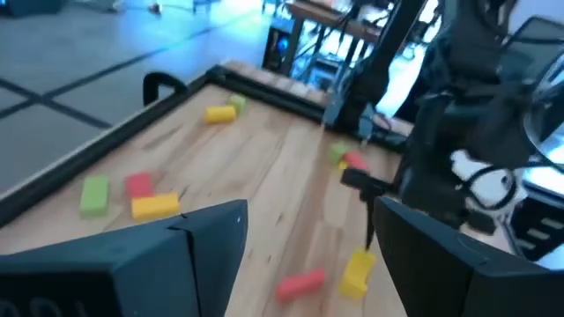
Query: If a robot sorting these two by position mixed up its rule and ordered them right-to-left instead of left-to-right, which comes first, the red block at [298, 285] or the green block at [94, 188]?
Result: the red block
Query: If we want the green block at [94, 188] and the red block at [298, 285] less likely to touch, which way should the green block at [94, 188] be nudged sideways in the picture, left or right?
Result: left
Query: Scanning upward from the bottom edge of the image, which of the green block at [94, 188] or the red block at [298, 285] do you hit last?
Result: the green block
